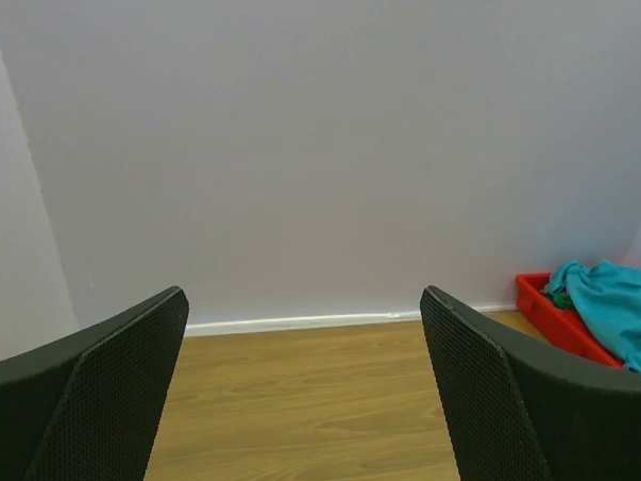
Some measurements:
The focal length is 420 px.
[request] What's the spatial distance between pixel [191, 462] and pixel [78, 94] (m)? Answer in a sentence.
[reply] As the crow flies, pixel [191, 462] to pixel [78, 94] is 0.552m.
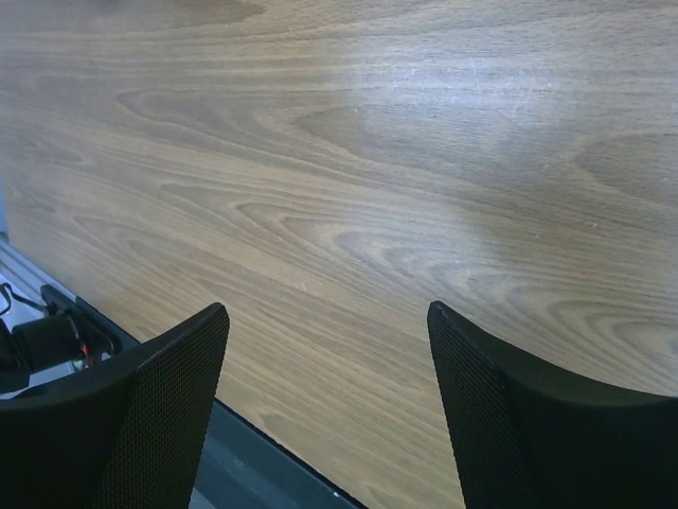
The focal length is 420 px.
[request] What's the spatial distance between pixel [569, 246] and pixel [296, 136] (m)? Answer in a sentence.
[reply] As the crow flies, pixel [569, 246] to pixel [296, 136] is 0.167m.
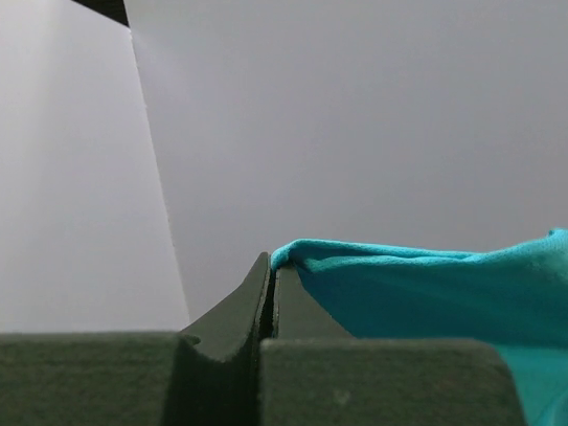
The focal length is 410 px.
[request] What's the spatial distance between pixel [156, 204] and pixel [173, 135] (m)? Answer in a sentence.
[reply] As the crow flies, pixel [156, 204] to pixel [173, 135] is 0.137m.
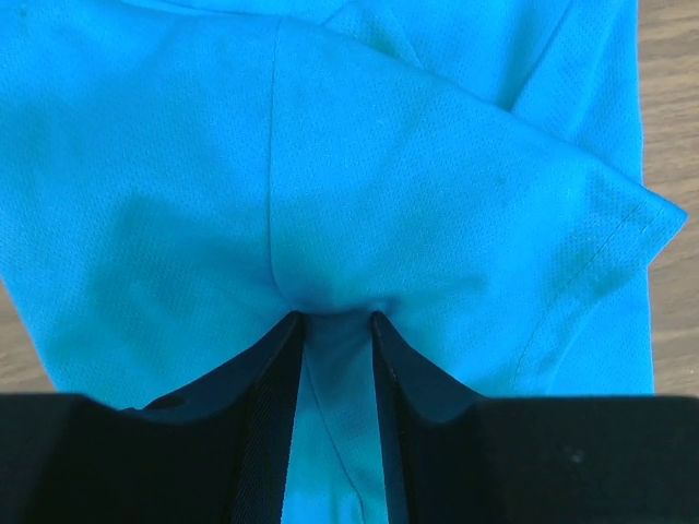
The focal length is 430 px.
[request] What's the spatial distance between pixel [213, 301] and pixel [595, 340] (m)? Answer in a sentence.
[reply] As the crow flies, pixel [213, 301] to pixel [595, 340] is 0.142m.
